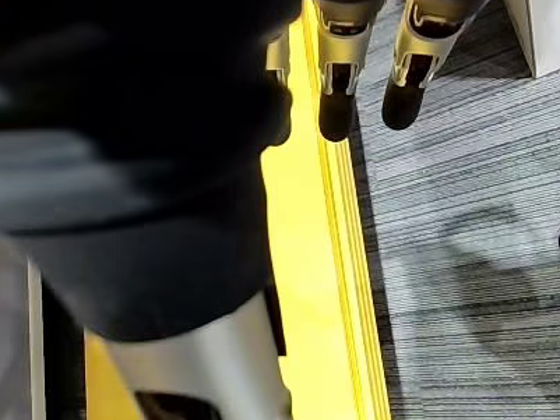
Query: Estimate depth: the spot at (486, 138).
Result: 52 centimeters
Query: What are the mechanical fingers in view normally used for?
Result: They are normally used for grasping and manipulating objects.
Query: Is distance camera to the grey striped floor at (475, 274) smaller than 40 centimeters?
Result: No
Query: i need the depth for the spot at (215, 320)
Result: 7 centimeters
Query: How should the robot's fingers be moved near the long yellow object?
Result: They should be moved slowly and gently so that they do not knock or scrape its surface.
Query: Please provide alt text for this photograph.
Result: Black-tipped robotic fingers are held above a long yellow object beside a grey striped surface.
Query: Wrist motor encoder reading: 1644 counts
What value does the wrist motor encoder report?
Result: The wrist motor encoder reports 1644 counts.
